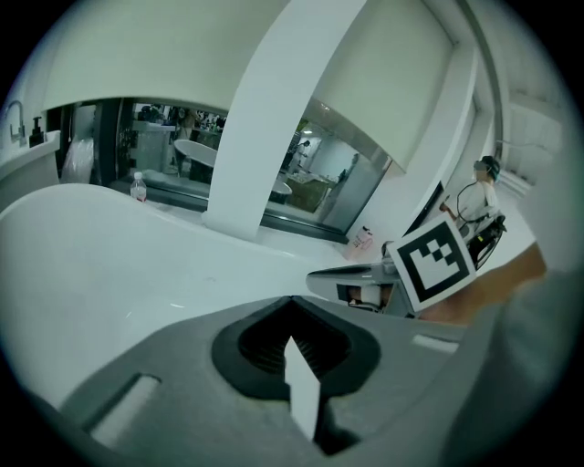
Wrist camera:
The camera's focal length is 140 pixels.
Report the depth value at the spot at pixel (305,207).
a: 72.2 cm b: 110.7 cm
Answer:
b: 110.7 cm
Quick one: depth of the spot at pixel (286,190)?
a: 98.8 cm b: 326.7 cm c: 179.7 cm
Answer:
a: 98.8 cm
Please estimate how far the spot at pixel (191,119) lies from the spot at pixel (361,222).
a: 77.6 cm b: 244.8 cm c: 137.8 cm
Answer:
c: 137.8 cm
Find the distance between the spot at pixel (191,119) and the camera.
a: 58.2 cm b: 109.9 cm
Answer:
a: 58.2 cm
